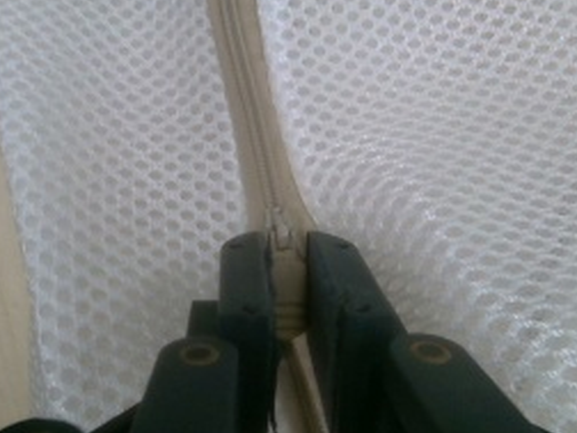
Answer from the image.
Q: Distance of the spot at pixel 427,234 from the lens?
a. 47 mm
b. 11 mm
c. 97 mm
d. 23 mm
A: c.
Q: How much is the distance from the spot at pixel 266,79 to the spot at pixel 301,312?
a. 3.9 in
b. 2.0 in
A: b.
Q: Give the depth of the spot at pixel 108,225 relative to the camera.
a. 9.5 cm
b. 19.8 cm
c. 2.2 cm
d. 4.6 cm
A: a.
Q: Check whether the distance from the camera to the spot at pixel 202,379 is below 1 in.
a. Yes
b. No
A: b.
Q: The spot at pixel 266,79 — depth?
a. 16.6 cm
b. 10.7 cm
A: b.
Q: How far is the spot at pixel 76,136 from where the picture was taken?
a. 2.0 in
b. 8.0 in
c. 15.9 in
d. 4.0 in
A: d.
